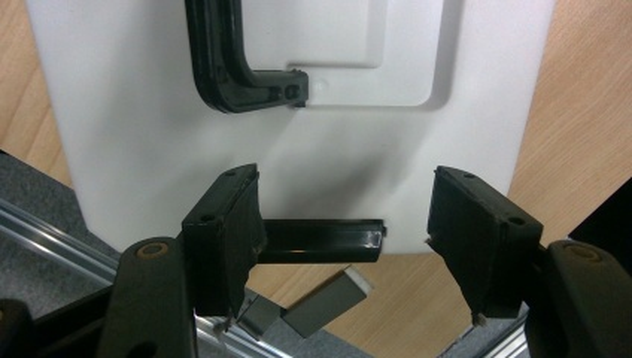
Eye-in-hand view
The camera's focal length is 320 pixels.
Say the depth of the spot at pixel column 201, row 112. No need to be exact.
about 0.12m
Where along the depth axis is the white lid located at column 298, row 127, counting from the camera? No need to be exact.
about 0.12m
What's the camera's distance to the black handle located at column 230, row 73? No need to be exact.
about 0.08m
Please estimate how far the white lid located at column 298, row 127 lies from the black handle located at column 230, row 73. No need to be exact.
about 0.04m
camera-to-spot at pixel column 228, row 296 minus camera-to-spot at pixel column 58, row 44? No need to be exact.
about -0.03m
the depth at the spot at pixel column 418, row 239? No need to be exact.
about 0.14m
